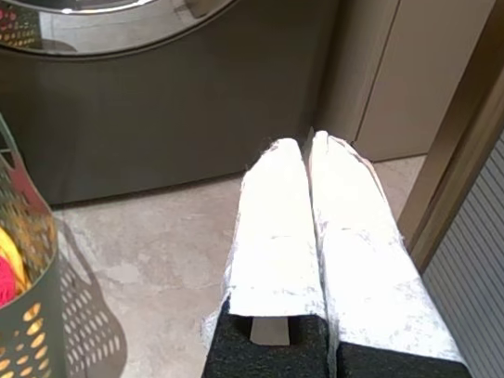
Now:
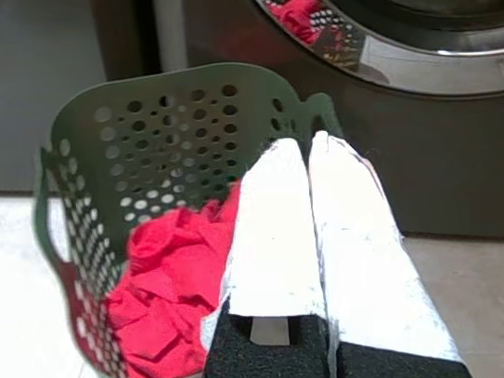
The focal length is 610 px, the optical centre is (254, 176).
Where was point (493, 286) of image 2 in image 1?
[219, 222]
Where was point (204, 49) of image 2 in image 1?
out of view
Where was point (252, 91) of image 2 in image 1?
out of view
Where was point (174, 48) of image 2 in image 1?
out of view
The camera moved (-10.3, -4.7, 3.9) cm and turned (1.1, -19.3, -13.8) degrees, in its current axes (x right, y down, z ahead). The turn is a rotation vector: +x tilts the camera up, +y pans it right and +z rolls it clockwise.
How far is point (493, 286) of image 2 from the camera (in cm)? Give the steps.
In image 1: (219, 222)
Lens distortion: small
Without the rotation = (219, 222) rotated by (-1.1, 19.3, 13.8) degrees = (415, 251)
Disparity in x = 415 − 493 = -78 px
Pixels from centre = 415 − 254 = 161 px
Depth = (focal length × move right − pixels from centre × move ahead) / disparity = (610 × (-10.3) − 161 × 3.9) / (-78) = (-6283 − 627.9) / (-78) = -6910.9 / (-78) = 88.6 cm
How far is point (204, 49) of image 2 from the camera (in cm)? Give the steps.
In image 1: out of view, so can't triangulate
Depth ≈ 72.7 cm
